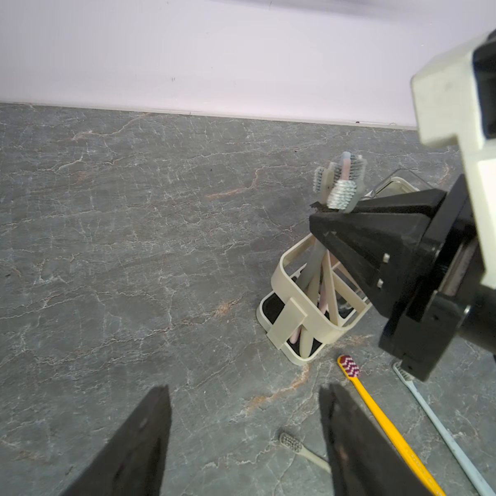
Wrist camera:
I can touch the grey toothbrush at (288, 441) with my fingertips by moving 4.6 cm right, 19.4 cm down and 9.8 cm forward.
